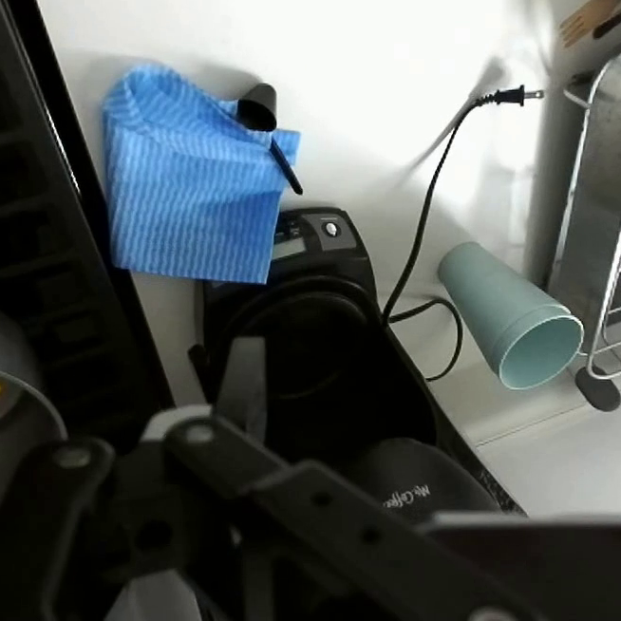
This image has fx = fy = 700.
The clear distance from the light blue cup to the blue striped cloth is 204 millimetres.
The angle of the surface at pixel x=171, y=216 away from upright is 83 degrees.
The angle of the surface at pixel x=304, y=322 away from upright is 89 degrees.
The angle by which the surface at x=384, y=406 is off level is 86 degrees.
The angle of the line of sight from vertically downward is 45 degrees.
